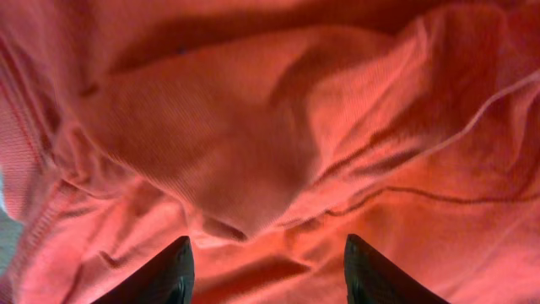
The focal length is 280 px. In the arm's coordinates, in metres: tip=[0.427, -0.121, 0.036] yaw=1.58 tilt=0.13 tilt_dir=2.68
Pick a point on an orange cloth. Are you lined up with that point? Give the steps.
Orange cloth: pixel (265, 127)
Where the gripper would land: (267, 238)
Gap right in the picture ≈ -0.001 m
Gap up in the picture ≈ 0.040 m
Picture right, in the arm's axes = (cos(yaw), sin(yaw)) = (cos(1.58), sin(1.58)) = (-0.009, 1.000)
Picture up, in the arm's axes = (-sin(yaw), cos(yaw)) = (-1.000, -0.009)
Move = gap right × picture right + gap up × picture up = -0.001 × (-0.009, 1.000) + 0.040 × (-1.000, -0.009) = (-0.040, -0.001) m
Target = tip + move = (0.427, -0.121) + (-0.040, -0.001) = (0.387, -0.122) m
Length of the move = √((-0.040)² + (-0.001)²) = 0.040 m
Lined up (within 0.02 m)? 0.040 ≥ 0.02, so no
